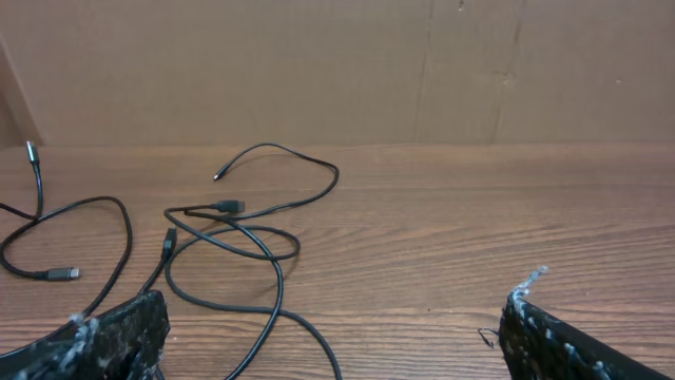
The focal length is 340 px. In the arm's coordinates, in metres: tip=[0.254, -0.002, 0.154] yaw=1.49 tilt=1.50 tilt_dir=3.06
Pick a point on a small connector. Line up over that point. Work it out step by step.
Small connector: pixel (59, 273)
Spot straight below the gripper: below the image
Offset right in the image ~ -0.267 m
Offset up in the image ~ 0.176 m
Image right, in the arm's axes = (cos(yaw), sin(yaw)) = (cos(1.49), sin(1.49)) = (0.081, 0.997)
Image up, in the arm's axes = (-sin(yaw), cos(yaw)) = (-0.997, 0.081)
Move = offset right * image right + offset up * image up = -0.267 * (0.081, 0.997) + 0.176 * (-0.997, 0.081) = (-0.197, -0.252) m
Target = tip + move = (0.254, -0.002) + (-0.197, -0.252) = (0.057, -0.254) m
Length of the move = sqrt((-0.197)**2 + (-0.252)**2) = 0.320 m
Lined up already (within 0.02 m)? 0.320 >= 0.02, so no
